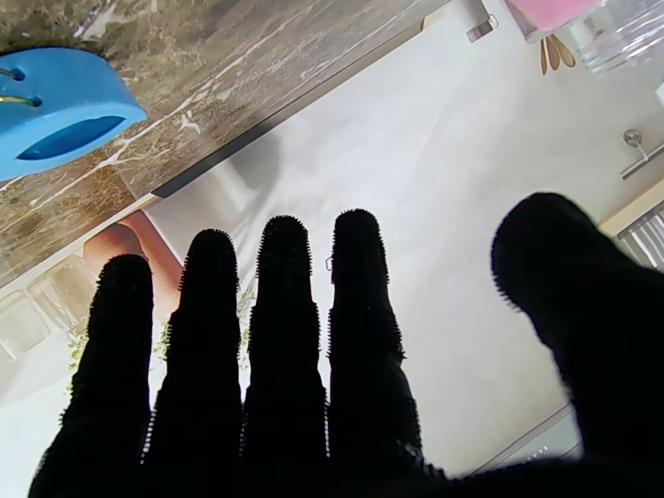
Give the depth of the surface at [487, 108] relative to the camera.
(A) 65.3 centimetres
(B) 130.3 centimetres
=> A
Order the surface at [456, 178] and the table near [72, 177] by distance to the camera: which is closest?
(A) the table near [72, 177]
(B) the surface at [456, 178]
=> A
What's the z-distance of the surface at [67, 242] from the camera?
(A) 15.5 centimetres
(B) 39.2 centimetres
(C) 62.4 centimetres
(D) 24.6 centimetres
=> B
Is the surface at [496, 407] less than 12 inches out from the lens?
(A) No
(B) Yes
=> A
